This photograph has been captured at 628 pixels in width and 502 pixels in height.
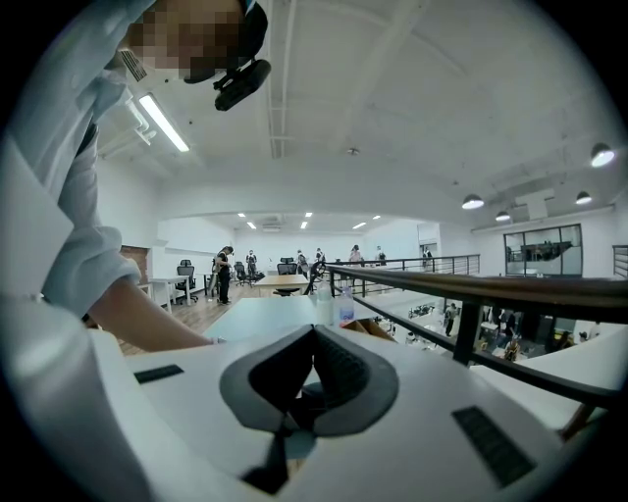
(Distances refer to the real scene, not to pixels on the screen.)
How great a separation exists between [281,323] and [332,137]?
11.462ft

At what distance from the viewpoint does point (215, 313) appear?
283.8 cm

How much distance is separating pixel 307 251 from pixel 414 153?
14.347ft

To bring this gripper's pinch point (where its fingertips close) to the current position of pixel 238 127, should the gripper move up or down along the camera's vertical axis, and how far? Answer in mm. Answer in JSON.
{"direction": "up", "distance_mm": 2344}

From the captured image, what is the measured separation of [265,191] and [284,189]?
0.409 meters

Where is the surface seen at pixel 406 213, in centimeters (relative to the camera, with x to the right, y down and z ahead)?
(254.2, -105.1, 368.9)

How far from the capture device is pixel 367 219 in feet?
16.715

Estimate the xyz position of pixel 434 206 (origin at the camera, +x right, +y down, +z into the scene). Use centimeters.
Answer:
(375.8, -141.1, 385.0)

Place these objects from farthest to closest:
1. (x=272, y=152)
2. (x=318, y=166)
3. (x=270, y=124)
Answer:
(x=318, y=166)
(x=272, y=152)
(x=270, y=124)

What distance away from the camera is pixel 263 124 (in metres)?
2.013

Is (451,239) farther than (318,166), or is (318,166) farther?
(451,239)

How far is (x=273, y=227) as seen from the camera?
5.036 meters

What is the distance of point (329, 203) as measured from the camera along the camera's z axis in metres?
3.276

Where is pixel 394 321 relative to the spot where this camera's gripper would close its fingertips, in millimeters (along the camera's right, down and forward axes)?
(400, 298, 535)

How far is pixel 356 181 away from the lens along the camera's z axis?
11.049 ft

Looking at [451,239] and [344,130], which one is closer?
[344,130]

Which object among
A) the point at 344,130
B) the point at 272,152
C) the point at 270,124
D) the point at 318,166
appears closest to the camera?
the point at 270,124

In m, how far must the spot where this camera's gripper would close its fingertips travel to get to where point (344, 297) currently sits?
0.602

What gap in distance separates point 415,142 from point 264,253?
549.2 centimetres

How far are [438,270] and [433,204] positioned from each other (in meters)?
2.164

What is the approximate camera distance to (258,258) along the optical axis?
5031 millimetres

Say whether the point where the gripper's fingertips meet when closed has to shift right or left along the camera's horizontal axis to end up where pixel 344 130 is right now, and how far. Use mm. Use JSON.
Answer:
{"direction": "right", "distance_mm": 584}

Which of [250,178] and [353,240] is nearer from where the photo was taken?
[250,178]

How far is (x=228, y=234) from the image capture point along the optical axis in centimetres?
490.9

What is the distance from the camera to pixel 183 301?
325.1 cm

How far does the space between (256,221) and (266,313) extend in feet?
15.322

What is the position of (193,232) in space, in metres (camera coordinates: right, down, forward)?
(-4.134, -0.605, 4.146)
